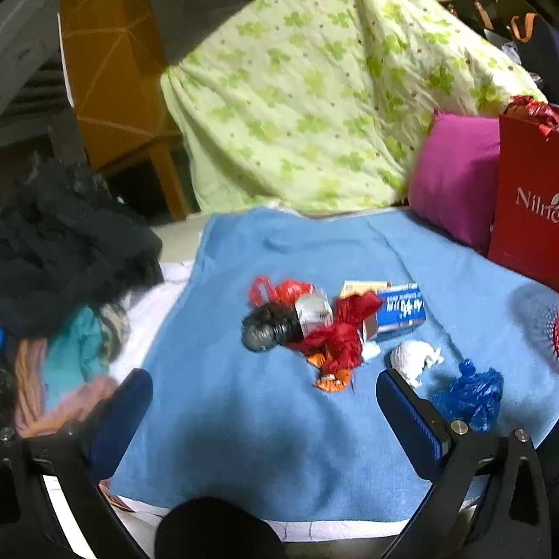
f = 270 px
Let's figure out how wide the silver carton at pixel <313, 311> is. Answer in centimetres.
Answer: 4.4 centimetres
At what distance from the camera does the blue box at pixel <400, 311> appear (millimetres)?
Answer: 315 millimetres
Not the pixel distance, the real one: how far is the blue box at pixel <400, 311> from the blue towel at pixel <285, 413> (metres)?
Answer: 0.199 metres
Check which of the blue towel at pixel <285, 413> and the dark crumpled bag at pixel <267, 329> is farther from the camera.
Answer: the dark crumpled bag
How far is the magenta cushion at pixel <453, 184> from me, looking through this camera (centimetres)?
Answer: 47.1 centimetres
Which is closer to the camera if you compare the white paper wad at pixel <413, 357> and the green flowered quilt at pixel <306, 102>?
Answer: the white paper wad
